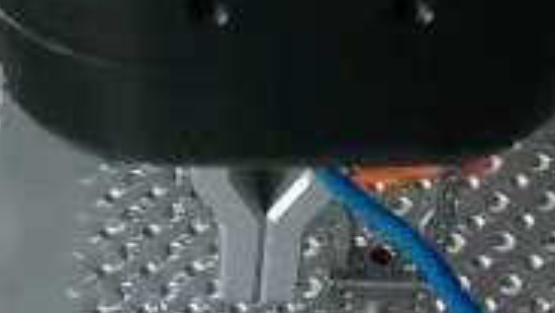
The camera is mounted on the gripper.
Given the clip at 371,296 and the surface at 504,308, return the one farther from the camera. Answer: surface at 504,308
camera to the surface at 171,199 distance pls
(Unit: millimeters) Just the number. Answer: 416
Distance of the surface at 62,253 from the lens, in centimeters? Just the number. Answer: 40.1
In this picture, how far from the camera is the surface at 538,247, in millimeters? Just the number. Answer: 391
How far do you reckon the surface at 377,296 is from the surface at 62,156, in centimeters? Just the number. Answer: 22.9
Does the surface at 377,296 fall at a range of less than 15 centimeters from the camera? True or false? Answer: False.
